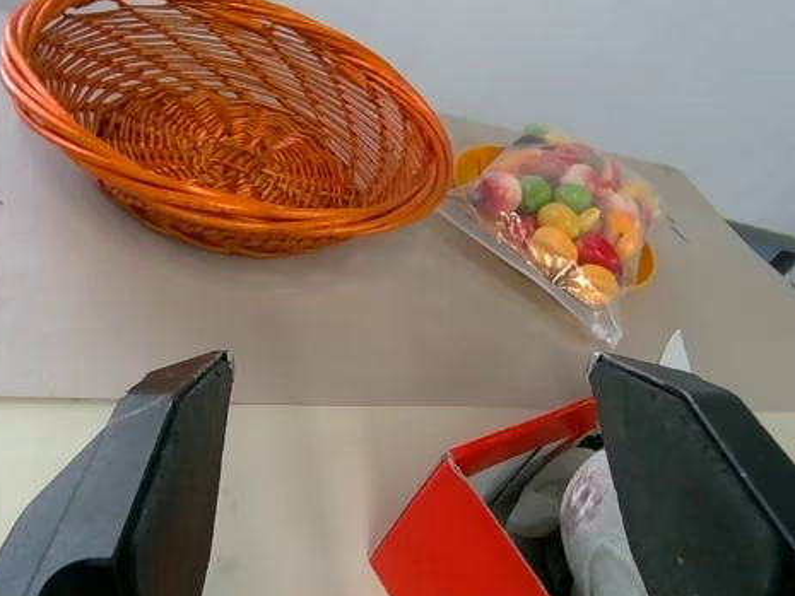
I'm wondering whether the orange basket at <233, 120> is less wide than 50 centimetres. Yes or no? Yes.
